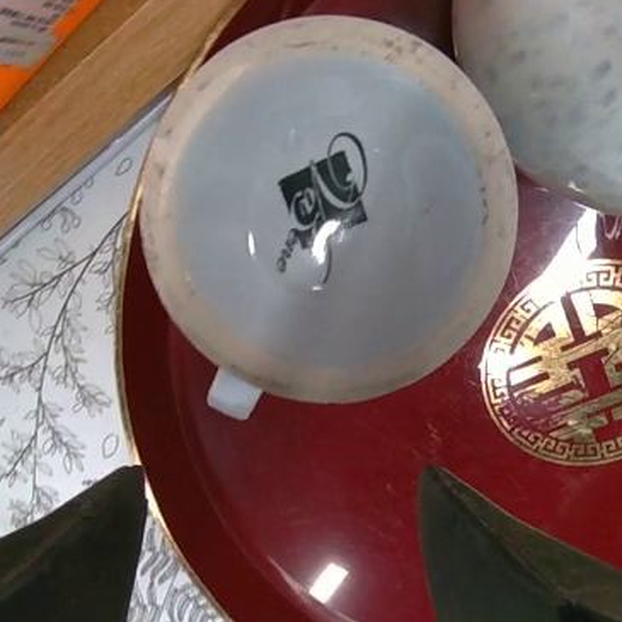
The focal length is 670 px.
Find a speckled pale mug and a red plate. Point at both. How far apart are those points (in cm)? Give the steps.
Speckled pale mug: pixel (329, 212), depth: about 12.3 cm
Red plate: pixel (580, 413), depth: about 22.3 cm
Difference across the image: about 9.8 cm
Depth difference = 22.3 - 12.3 = 10.0 cm
Total distance = sqrt(difference across the image^2 + depth difference^2) = sqrt(9.8^2 + 10.0^2) = 14.0 cm
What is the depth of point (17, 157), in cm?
20.2
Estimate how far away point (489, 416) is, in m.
0.227
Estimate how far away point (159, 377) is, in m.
0.224
